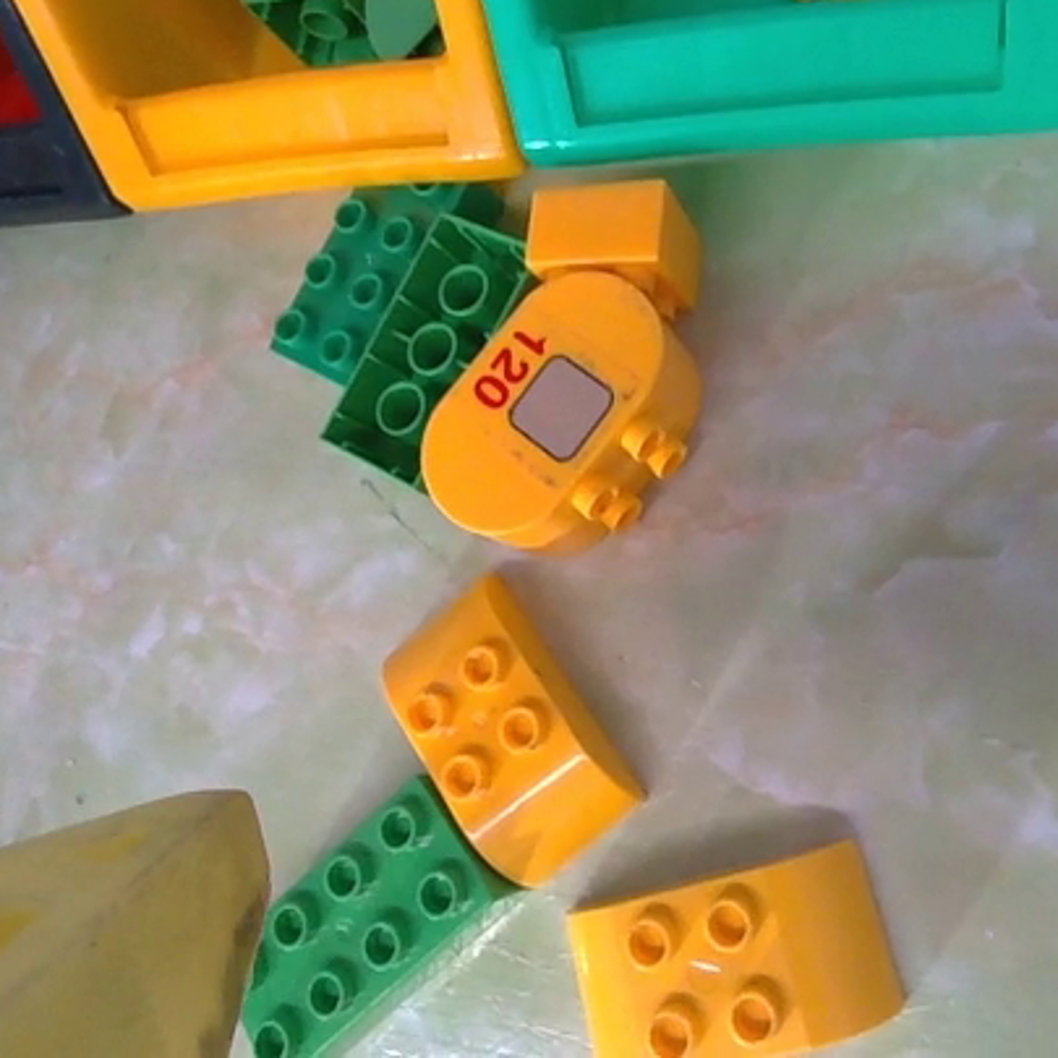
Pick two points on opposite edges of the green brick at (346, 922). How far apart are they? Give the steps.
Actual size ≈ 3.3 cm
Opposite edges: (304, 876), (409, 992)
Size in the image = sqrt((409 - 304)^2 + (992 - 876)^2) = 156 px
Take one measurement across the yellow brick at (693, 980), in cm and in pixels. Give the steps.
Actual size ≈ 6.0 cm
Opposite edges: (586, 1009), (884, 930)
Size in the image = sqrt((884 - 586)^2 + (1009 - 930)^2) = 308 px
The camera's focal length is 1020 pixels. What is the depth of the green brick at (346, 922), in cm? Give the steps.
Distance = focal length * actual size / size in the image = 1020 * 3.3 / 156 = 21.6 cm
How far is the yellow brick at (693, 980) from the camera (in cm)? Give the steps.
Distance = focal length * actual size / size in the image = 1020 * 6.0 / 308 = 19.9 cm
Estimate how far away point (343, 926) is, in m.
0.21
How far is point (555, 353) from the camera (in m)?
0.22
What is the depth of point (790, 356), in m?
0.24
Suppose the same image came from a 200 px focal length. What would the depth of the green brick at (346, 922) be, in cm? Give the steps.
Distance = focal length * actual size / size in the image = 200 * 3.3 / 156 = 4.2 cm
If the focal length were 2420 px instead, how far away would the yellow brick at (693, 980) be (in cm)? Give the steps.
Distance = focal length * actual size / size in the image = 2420 * 6.0 / 308 = 47.1 cm
